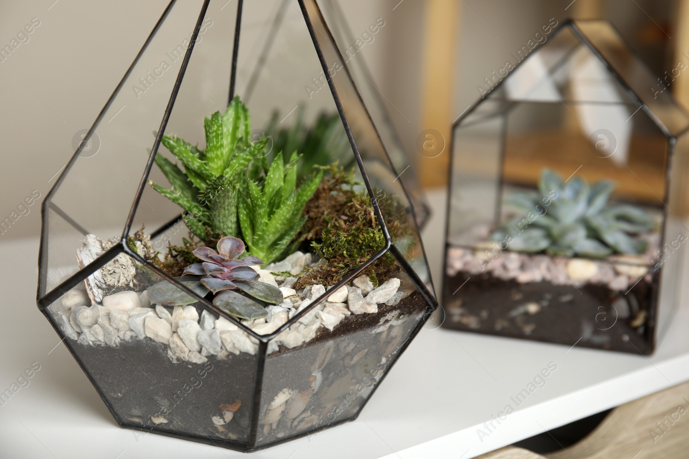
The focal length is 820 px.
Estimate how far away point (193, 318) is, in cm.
34.5
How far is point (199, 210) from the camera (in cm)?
39.9
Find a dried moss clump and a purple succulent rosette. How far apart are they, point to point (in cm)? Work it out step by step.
Dried moss clump: pixel (351, 230), depth ~ 38.8 cm
Purple succulent rosette: pixel (232, 276), depth ~ 36.6 cm
Difference across the image ~ 5.7 cm
Depth difference = 38.8 - 36.6 = 2.2 cm
Straight-line distance = sqrt(difference across the image**2 + depth difference**2) = sqrt(5.7**2 + 2.2**2) = 6.1 cm
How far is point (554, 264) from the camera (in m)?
0.485
